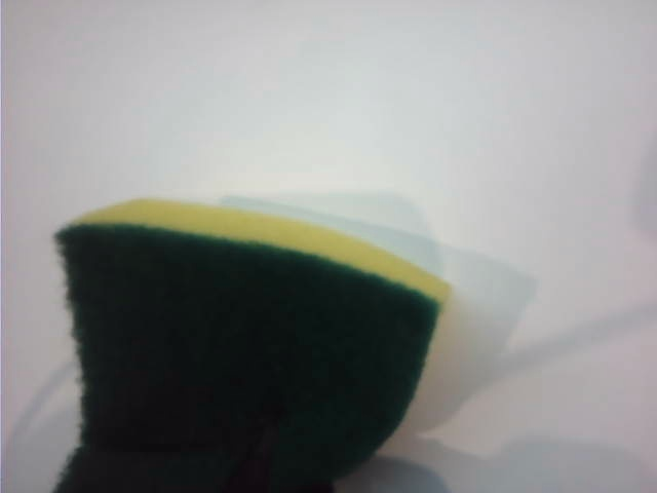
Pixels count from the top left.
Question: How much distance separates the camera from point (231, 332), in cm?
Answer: It's about 11.3 cm away.

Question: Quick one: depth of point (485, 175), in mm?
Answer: 99 mm or so.

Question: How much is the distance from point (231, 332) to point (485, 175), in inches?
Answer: Looks like 2.7 in.

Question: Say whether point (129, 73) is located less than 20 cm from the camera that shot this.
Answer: Yes

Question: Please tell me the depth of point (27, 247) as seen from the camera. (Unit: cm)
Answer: It's roughly 14.6 cm from the lens.

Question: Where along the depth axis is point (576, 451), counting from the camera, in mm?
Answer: Maybe 89 mm.

